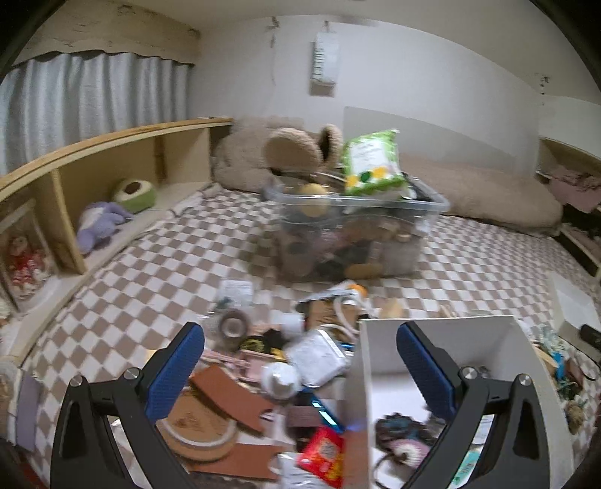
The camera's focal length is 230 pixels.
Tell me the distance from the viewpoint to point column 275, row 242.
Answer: 61 cm.
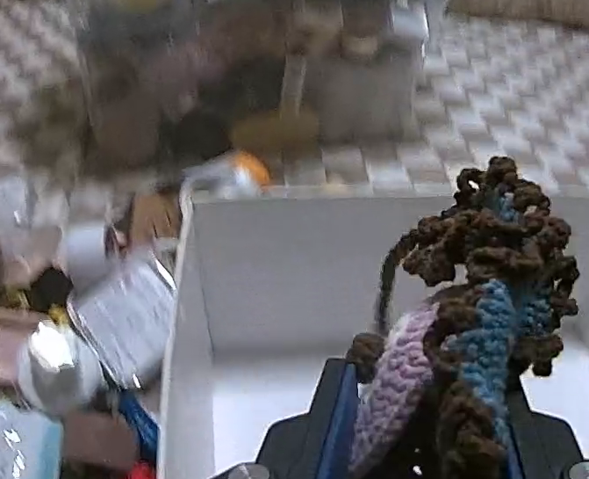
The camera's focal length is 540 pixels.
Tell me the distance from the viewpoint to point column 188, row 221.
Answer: 25 cm.
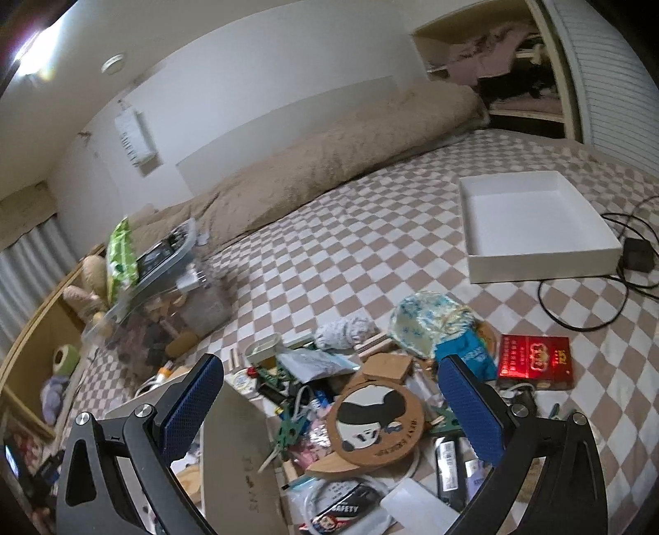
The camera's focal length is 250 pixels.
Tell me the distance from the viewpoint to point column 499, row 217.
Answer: 42 cm.
